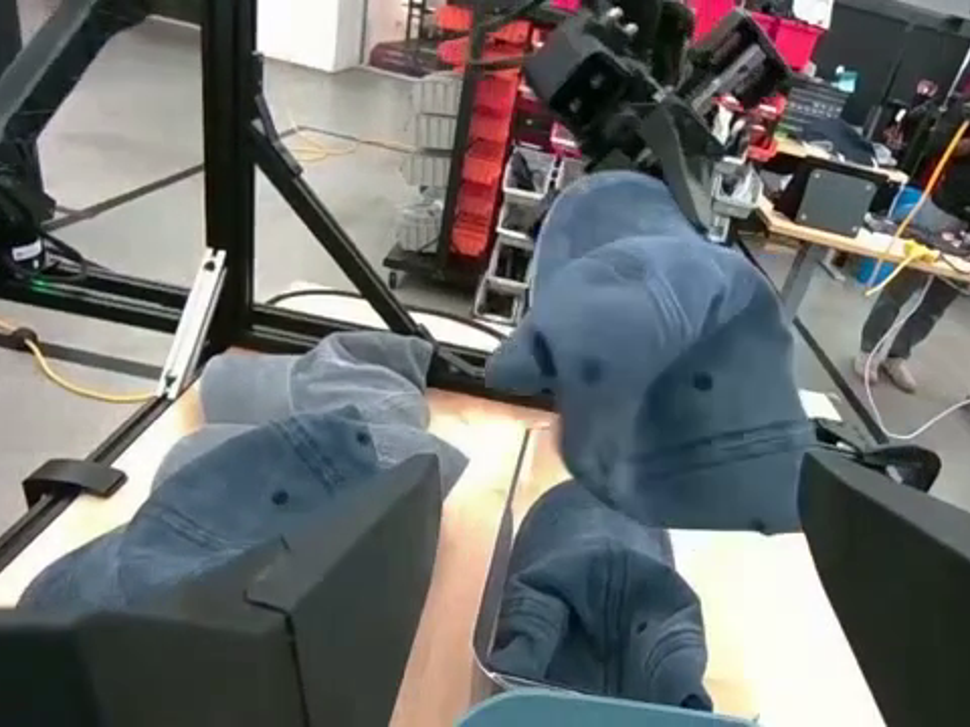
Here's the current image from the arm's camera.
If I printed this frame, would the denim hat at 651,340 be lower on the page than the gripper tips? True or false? false
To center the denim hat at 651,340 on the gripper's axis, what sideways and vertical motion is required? 0.026 meters right, then 0.021 meters down
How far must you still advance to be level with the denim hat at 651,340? approx. 0.135 meters
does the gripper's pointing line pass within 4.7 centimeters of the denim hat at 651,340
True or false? true
